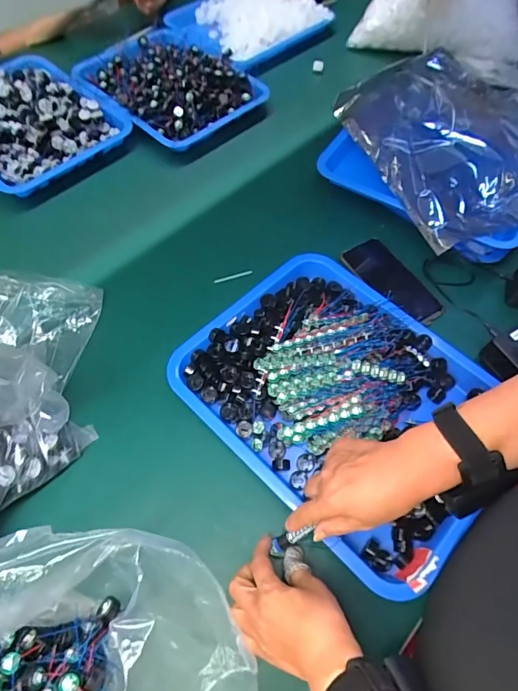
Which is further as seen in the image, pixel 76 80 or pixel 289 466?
pixel 76 80

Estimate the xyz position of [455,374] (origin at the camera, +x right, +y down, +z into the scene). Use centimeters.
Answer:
(25.9, 3.9, 57.5)

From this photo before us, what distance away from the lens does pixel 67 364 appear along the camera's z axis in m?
0.580

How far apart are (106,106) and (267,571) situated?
764 mm

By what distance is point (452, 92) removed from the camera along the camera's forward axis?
0.704m

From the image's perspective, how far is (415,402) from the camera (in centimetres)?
54.9

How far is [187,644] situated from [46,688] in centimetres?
12.1

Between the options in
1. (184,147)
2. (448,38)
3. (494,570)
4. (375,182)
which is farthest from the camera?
(448,38)

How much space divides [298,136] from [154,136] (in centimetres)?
29.5

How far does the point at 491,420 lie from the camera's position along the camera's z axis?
358 mm

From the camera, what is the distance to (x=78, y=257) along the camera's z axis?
2.549 ft

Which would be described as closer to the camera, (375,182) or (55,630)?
(55,630)

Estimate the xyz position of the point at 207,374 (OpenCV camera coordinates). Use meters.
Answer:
(-0.065, 0.037, 0.551)

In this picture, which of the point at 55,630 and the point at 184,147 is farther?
the point at 184,147

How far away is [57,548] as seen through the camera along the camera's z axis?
1.149 ft

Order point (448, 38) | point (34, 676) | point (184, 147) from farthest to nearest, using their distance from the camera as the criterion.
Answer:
point (448, 38)
point (184, 147)
point (34, 676)

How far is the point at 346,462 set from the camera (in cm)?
40.8

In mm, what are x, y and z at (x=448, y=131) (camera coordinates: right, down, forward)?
(293, -330, 672)

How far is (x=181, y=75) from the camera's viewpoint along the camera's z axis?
77.7 cm

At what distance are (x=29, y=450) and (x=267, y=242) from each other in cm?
47.7

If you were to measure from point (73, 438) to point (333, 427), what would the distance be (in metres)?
0.308

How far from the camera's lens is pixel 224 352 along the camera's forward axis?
568mm

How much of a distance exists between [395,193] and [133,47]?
22.94 inches
